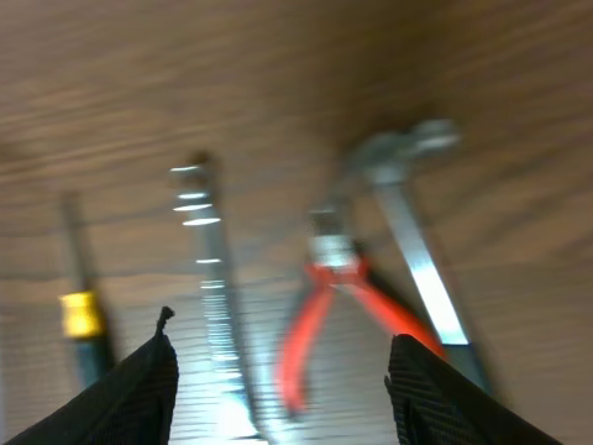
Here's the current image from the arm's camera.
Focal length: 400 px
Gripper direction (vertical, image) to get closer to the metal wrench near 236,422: down.
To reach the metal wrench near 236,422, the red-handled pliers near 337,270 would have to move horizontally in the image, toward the left.
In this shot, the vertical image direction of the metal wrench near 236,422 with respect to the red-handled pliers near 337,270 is down.
